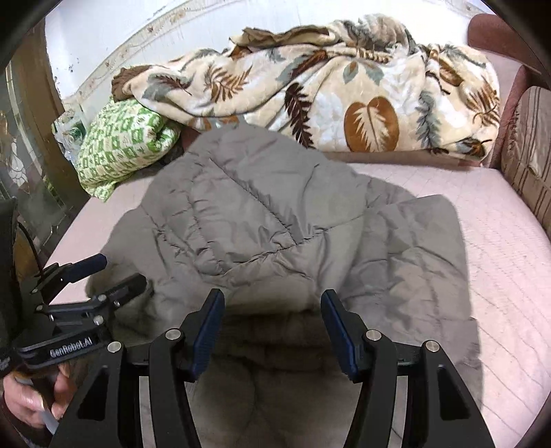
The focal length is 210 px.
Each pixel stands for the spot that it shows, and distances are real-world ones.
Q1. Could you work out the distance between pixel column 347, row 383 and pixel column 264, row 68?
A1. about 54.2 centimeters

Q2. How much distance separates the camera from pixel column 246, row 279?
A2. about 14.6 centimeters

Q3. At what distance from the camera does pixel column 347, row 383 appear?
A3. about 12.3 centimeters

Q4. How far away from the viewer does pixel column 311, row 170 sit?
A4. about 18.0 centimeters

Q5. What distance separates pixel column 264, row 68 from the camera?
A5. about 35.9 centimeters

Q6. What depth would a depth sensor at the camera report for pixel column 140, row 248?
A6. about 19.2 centimeters

